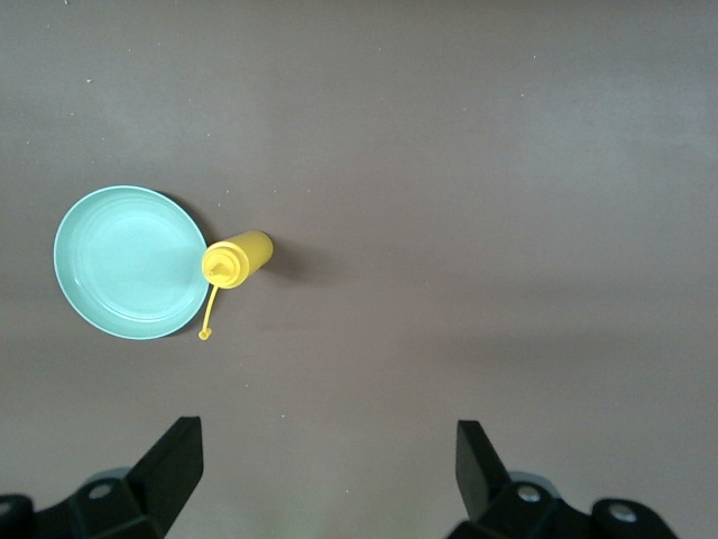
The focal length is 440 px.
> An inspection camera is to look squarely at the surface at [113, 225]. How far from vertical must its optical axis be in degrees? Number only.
6
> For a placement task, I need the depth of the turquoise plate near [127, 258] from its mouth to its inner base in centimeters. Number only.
2
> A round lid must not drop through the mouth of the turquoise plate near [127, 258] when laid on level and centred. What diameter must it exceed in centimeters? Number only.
18
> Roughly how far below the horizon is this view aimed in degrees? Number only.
79
